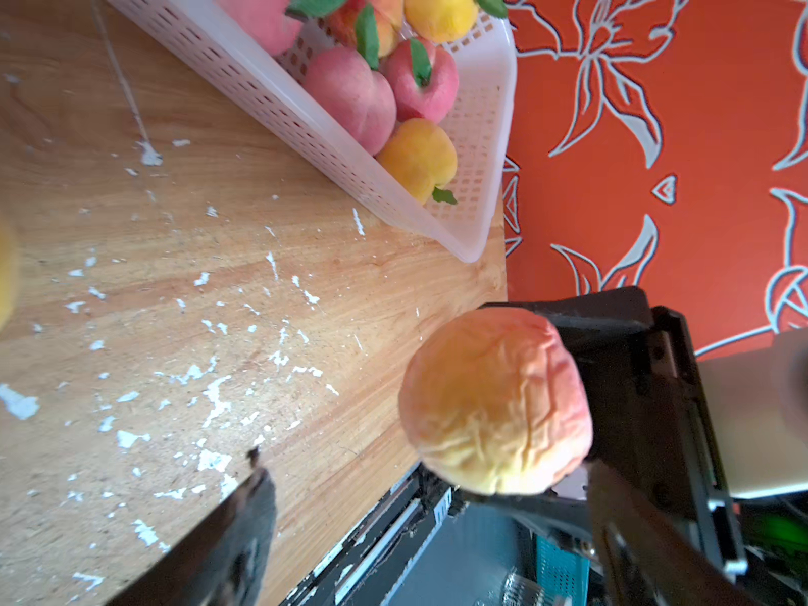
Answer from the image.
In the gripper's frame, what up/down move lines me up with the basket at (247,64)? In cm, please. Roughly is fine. 11 centimetres up
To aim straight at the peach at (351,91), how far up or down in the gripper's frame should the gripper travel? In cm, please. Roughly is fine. 10 centimetres up
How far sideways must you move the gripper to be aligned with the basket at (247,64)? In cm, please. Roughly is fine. 8 centimetres left
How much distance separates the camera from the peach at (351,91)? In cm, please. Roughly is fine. around 24 centimetres
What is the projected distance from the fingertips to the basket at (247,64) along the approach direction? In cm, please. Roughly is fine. around 12 centimetres
